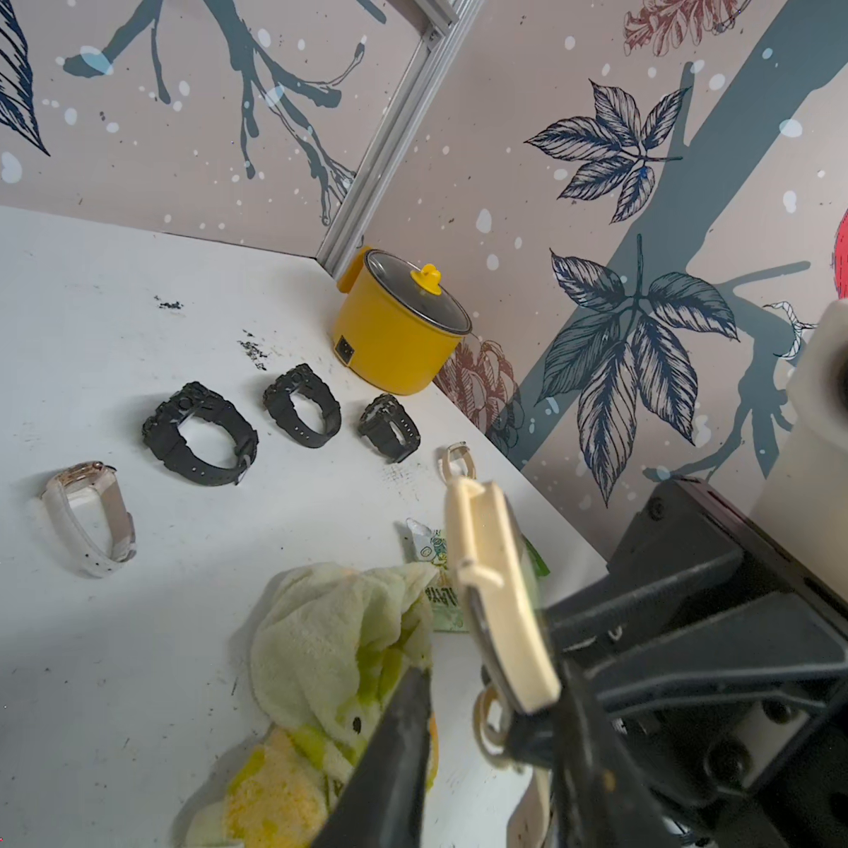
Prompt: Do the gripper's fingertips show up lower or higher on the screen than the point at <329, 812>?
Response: higher

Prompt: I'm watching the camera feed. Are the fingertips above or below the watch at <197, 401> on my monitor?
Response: below

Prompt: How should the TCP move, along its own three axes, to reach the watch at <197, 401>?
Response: left 23.1 cm, then down 7.4 cm, then forward 27.9 cm

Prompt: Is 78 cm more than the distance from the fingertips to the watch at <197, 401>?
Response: yes

